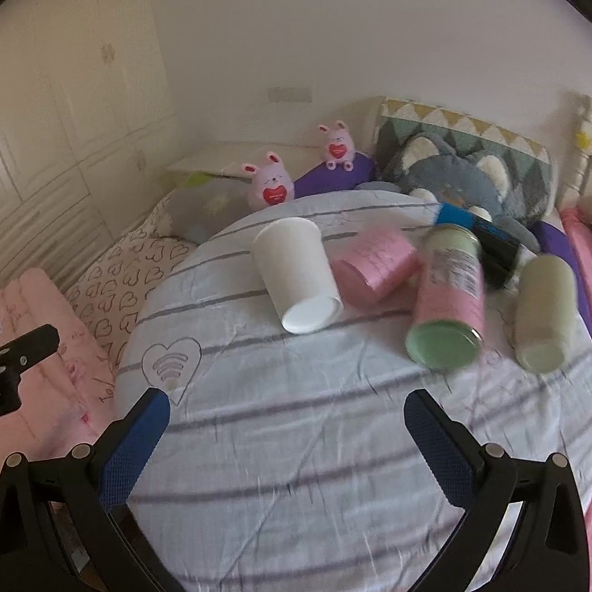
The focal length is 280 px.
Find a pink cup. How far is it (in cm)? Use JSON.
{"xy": [375, 267], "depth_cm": 23.6}
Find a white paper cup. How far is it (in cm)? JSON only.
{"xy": [297, 273], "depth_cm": 22.6}
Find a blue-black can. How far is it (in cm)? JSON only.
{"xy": [493, 244], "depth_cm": 23.3}
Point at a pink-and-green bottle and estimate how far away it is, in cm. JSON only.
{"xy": [447, 298], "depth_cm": 18.4}
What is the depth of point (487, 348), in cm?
21.6
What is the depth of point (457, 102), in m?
0.681
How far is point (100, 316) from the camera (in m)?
0.912
